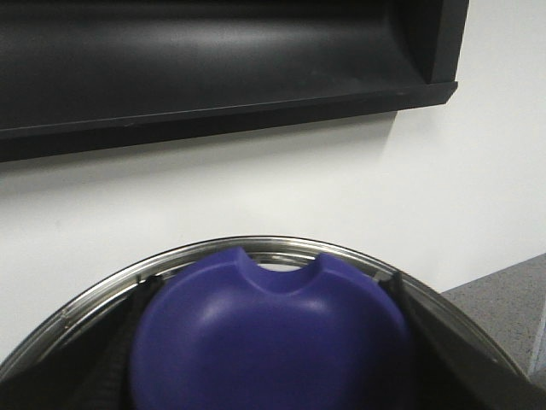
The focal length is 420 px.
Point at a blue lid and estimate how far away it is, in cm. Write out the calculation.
Pixel: (237, 335)
Edges: (138, 328), (408, 328)
Apparent size = 408 - 138 = 270 px
Real size ≈ 5.2 cm
Depth = focal length * real size / apparent size = 420 * 5.2 / 270 = 8.1 cm
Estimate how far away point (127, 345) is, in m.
0.078
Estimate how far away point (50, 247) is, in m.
0.350
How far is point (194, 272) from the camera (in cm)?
9.2
